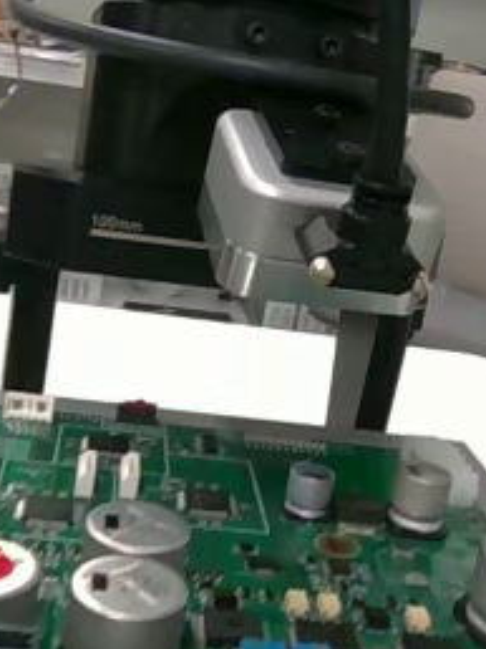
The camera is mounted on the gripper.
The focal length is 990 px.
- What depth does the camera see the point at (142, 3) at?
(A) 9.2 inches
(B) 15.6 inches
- (A)
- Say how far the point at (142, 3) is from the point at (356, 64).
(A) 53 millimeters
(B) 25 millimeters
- (A)
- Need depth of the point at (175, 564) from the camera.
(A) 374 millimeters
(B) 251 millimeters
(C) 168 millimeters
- (C)
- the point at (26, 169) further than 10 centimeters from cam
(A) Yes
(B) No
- (A)
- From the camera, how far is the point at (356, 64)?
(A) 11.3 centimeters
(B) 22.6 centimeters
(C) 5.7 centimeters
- (B)
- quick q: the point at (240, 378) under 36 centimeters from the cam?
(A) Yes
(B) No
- (B)
